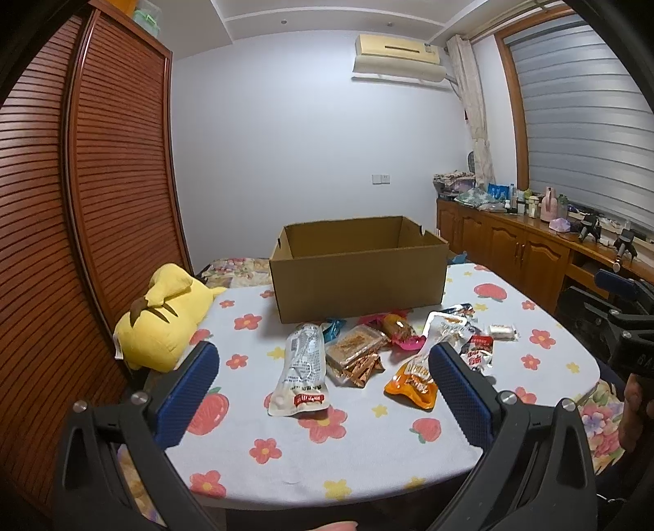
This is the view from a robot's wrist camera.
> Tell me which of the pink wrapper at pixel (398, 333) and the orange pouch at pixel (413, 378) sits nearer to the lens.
The orange pouch.
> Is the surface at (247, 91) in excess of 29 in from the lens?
Yes.
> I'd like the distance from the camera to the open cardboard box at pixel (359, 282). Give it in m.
Approximately 0.412 m.
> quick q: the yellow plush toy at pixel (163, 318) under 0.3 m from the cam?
No.
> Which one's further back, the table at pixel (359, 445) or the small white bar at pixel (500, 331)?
The small white bar.
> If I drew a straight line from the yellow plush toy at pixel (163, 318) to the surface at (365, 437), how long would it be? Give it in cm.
Approximately 59.2 cm.
